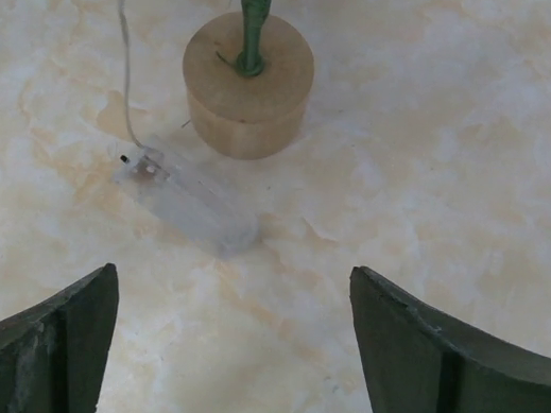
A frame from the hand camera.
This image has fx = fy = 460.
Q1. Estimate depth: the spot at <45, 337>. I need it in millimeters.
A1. The depth is 90 millimeters.

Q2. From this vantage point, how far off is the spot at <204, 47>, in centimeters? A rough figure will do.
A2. Roughly 26 centimeters.

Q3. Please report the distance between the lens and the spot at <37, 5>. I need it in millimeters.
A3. Roughly 316 millimeters.

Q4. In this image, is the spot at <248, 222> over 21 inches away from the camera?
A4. No.

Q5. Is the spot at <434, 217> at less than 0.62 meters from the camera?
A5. Yes.

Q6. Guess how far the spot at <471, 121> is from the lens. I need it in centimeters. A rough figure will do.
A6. Approximately 32 centimeters.

